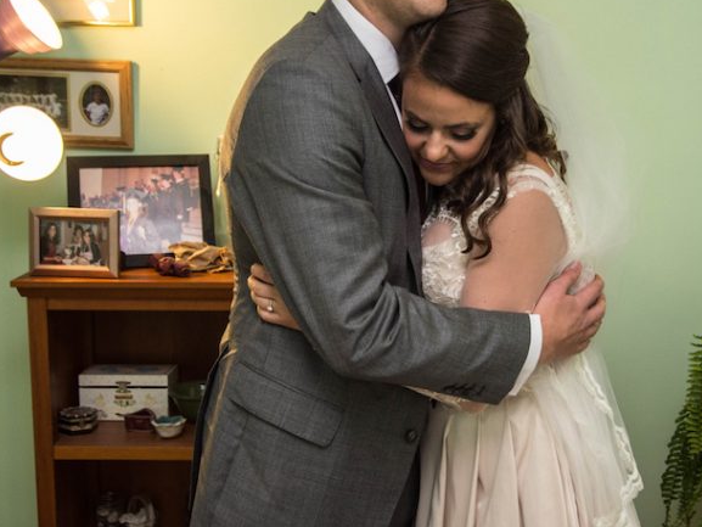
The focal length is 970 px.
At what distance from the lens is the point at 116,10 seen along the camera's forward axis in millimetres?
2450

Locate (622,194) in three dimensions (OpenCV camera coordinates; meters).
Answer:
(0.51, -0.13, 1.78)

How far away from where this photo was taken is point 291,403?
61.6 inches

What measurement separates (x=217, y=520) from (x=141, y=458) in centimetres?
81

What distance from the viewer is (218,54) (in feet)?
8.13

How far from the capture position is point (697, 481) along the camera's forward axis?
78.7 inches

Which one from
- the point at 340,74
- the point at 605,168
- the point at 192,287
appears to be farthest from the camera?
the point at 192,287

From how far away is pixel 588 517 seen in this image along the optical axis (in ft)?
5.50

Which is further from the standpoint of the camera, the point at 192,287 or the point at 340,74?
the point at 192,287

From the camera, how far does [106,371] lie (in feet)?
8.17

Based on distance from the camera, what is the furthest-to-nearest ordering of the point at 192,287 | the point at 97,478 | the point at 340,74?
the point at 97,478, the point at 192,287, the point at 340,74

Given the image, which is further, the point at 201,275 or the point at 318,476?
the point at 201,275

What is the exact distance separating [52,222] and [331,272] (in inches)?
45.2

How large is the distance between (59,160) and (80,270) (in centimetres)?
27

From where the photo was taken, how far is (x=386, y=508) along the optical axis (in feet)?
5.35

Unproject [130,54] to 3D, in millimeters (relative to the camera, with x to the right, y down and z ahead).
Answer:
(-553, -529, 2490)

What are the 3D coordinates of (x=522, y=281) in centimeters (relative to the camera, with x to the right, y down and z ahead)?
(28, 3, 156)

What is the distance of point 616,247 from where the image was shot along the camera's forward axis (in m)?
1.78

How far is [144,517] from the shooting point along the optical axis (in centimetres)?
261

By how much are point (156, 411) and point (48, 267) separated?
458mm

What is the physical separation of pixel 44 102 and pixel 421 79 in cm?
127

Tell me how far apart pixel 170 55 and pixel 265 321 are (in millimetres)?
1124
